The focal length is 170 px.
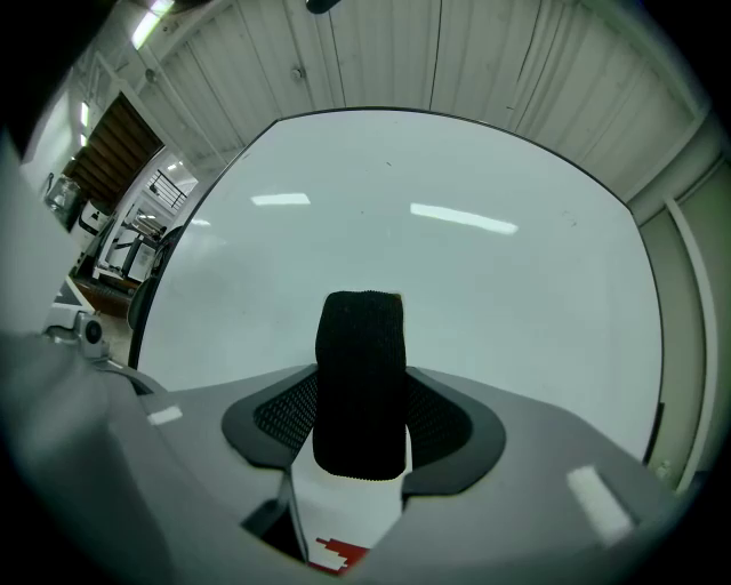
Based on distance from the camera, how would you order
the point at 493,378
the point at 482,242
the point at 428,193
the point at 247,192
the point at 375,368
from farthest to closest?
the point at 247,192 → the point at 428,193 → the point at 482,242 → the point at 493,378 → the point at 375,368

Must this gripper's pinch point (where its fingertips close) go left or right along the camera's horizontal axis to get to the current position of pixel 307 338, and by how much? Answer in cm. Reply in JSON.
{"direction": "left", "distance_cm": 5.1}

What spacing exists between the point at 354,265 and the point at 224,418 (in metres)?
0.159

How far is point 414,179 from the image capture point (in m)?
0.204

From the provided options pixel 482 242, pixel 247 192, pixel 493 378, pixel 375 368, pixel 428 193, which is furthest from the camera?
pixel 247 192

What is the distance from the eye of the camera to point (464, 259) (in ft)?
0.544

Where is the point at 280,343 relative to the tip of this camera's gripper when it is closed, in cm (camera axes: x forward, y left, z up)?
(5.8, 8.2, -0.3)

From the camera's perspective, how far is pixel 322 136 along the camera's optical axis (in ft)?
0.876

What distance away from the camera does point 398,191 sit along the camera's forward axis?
0.201 m

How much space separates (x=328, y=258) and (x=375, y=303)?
0.104 meters

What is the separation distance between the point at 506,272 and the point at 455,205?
3.93 inches

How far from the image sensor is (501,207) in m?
0.178

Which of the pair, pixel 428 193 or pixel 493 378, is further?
pixel 428 193

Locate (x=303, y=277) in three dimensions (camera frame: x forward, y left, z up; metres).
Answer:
(0.182, 0.069, 0.014)

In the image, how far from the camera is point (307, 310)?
0.562 ft

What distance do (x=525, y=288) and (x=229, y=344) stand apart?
1.132ft

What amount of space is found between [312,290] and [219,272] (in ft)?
0.500

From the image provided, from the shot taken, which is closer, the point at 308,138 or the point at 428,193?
the point at 428,193

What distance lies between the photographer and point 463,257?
167 millimetres

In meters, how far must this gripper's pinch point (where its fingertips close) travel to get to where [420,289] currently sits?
0.098

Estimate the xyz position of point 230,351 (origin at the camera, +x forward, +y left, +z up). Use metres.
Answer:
(0.168, 0.161, -0.074)

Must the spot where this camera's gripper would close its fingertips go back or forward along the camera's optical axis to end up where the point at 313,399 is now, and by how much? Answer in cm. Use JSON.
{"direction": "back", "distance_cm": 2.1}

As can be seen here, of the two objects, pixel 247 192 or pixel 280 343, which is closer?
pixel 280 343

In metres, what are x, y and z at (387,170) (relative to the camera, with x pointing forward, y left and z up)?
(0.215, -0.031, 0.167)

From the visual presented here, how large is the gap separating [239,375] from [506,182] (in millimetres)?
437

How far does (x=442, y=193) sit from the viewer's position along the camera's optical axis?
193mm

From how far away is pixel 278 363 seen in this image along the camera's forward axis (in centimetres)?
15.9
